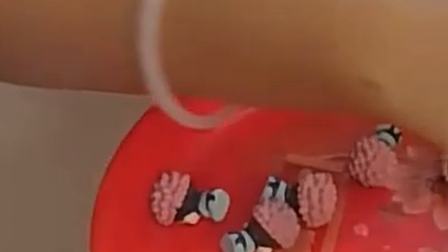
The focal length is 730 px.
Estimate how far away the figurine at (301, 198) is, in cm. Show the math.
Edges: (260, 198), (337, 198)
True span ~ 3.0 cm
Span in the image = 337 - 260 = 77 px
Distance from the camera = focal length * true span / span in the image = 730 * 3.0 / 77 = 28.4 cm
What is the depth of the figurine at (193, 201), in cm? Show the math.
Edges: (149, 198), (230, 198)
True span ~ 3.2 cm
Span in the image = 230 - 149 = 81 px
Distance from the camera = focal length * true span / span in the image = 730 * 3.2 / 81 = 28.8 cm
